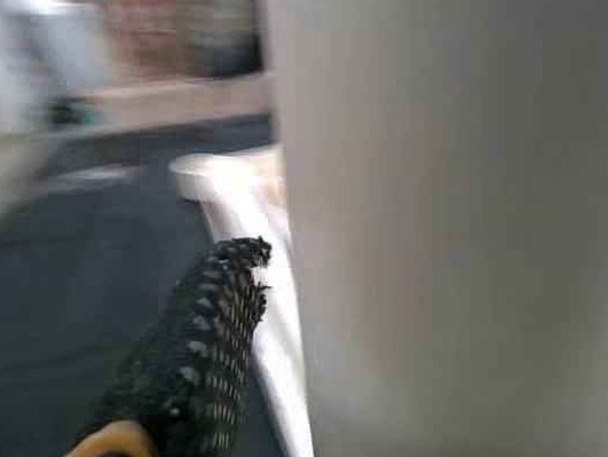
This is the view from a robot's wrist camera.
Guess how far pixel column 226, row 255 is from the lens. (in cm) Estimated at 8.7cm.
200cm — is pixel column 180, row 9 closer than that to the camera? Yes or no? Yes
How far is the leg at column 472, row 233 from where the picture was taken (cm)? 4.6cm, roughly.
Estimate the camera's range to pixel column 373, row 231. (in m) Estimated at 0.052m.
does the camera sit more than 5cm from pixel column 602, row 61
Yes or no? No
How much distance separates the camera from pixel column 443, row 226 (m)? About 0.047m.
